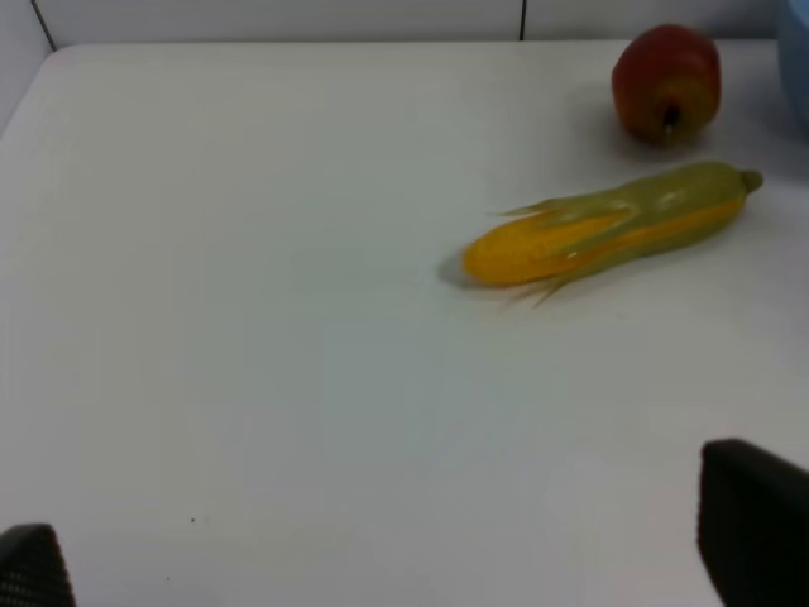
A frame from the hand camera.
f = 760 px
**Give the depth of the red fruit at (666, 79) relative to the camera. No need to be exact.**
47 cm, roughly.

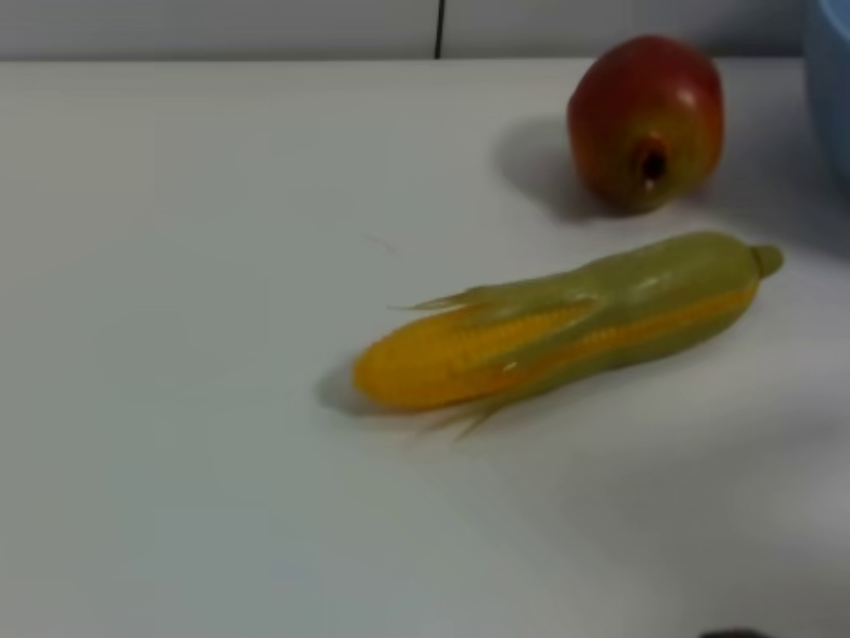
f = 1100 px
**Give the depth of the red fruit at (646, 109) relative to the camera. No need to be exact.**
47 cm, roughly.

